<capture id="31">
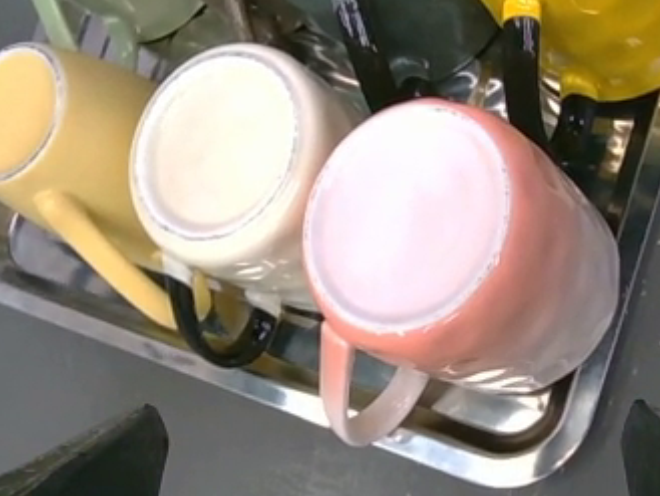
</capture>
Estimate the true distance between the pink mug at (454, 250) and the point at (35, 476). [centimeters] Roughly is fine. 14
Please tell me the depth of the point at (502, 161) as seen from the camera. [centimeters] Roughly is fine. 22
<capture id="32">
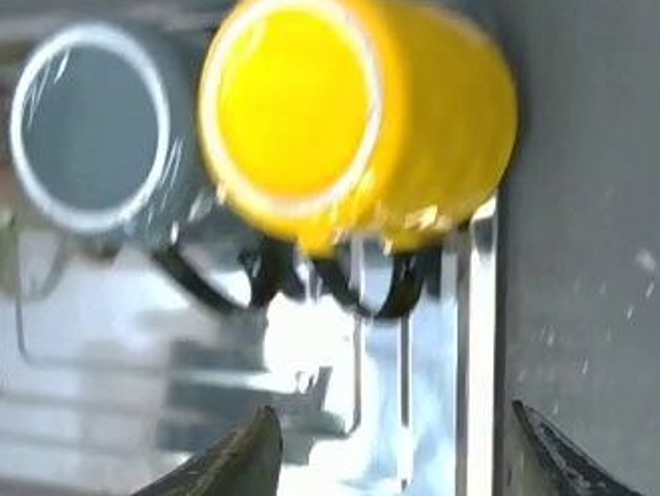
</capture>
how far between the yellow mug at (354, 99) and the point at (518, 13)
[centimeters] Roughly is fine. 11
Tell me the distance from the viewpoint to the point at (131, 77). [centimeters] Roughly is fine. 29
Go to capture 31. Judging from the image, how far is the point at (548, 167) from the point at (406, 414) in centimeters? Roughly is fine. 12
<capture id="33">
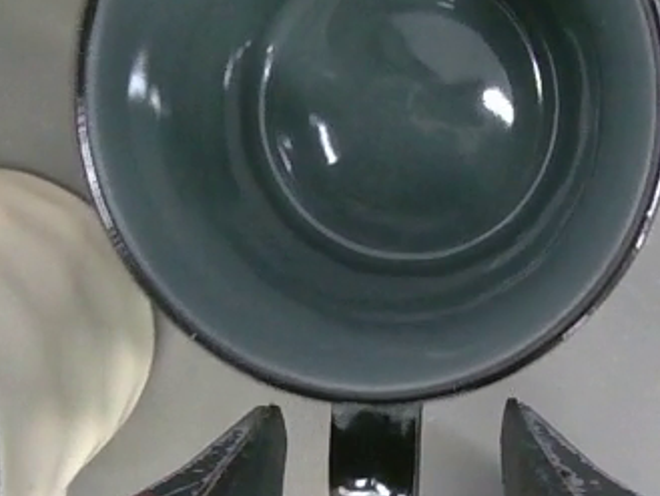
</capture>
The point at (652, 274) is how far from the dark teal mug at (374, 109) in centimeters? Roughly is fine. 9
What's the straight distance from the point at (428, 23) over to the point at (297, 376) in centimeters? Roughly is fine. 8
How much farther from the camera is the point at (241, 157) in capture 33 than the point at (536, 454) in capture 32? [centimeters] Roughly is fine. 4
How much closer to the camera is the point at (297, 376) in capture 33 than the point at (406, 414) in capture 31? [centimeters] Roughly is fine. 19
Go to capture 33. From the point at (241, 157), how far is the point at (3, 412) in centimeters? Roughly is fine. 6
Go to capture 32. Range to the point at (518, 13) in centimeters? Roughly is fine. 31
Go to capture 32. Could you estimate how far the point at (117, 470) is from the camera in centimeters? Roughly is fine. 41
